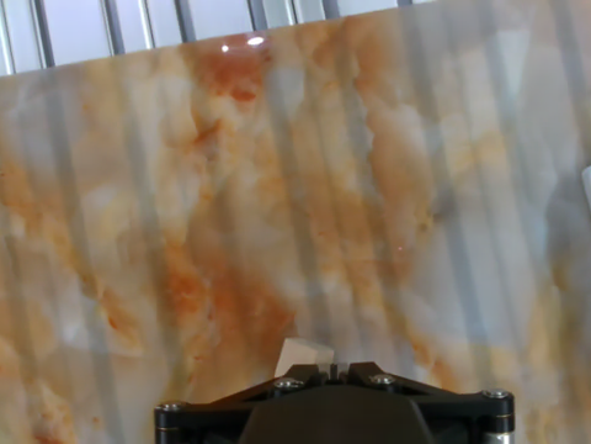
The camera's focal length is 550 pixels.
Determine the distance from the spot at pixel (390,257) to the spot at pixel (339,21). Give it in centimetres. Format: JSON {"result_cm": 13.2}
Depth estimate for the spot at pixel (390,257), please. Give it in centimetres. Format: JSON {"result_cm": 29.7}
Camera distance of the spot at pixel (570,36) (centimetres)? Format: JSON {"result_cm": 29.2}
How far from the spot at pixel (293,52) is the spot at pixel (397,285) (centimetres)? Format: JSON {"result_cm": 13.9}
Camera distance of the spot at pixel (530,52) (centimetres)? Format: JSON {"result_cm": 29.4}
distance from camera to the spot at pixel (339,21) (centimetres)? Format: JSON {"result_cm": 30.6}
At what distance from the camera does the spot at pixel (397,285) appear (centimetres)? Format: JSON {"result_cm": 29.6}
